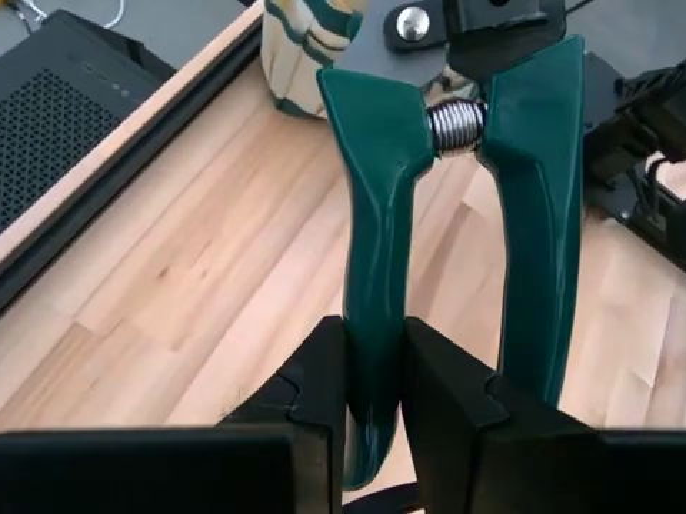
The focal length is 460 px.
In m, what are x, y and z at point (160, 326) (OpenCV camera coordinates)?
(-0.136, 0.052, 0.340)

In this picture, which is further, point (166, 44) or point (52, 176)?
point (166, 44)

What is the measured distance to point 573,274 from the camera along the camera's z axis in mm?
90

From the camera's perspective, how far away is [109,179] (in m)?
0.347

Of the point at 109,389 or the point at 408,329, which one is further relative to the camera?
the point at 109,389

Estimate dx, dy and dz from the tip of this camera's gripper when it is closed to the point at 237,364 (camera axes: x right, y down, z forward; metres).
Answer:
(-0.088, 0.062, 0.241)

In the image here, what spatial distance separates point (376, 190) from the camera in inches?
3.49

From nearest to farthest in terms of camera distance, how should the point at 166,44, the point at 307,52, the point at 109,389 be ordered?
the point at 109,389
the point at 307,52
the point at 166,44

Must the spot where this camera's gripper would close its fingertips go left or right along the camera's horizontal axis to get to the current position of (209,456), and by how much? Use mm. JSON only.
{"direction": "left", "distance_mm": 17}

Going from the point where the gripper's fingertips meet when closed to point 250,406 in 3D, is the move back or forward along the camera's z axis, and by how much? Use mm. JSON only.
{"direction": "back", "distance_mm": 45}

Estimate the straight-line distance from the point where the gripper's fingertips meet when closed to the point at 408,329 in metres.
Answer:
0.016

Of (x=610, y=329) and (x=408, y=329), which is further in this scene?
(x=610, y=329)

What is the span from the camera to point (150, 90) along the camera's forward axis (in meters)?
0.571

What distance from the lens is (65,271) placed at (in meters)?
0.329

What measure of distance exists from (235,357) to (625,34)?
2.718 m

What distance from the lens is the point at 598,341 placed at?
1.577 ft

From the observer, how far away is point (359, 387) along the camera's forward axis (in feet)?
0.308

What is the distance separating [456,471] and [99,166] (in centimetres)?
36.0

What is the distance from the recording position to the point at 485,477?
5.7 centimetres

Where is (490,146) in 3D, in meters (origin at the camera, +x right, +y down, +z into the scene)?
(0.028, -0.021, 0.089)

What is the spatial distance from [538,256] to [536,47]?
3.8 centimetres

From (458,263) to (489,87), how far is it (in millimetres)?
377

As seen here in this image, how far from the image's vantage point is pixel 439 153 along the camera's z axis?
3.59 inches

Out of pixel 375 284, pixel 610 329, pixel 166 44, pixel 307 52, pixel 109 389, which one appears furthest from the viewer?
pixel 166 44

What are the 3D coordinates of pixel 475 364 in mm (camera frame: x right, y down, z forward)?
(22, 18, 78)

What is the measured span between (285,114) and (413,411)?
1.296 feet

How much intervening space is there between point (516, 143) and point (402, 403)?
0.183 feet
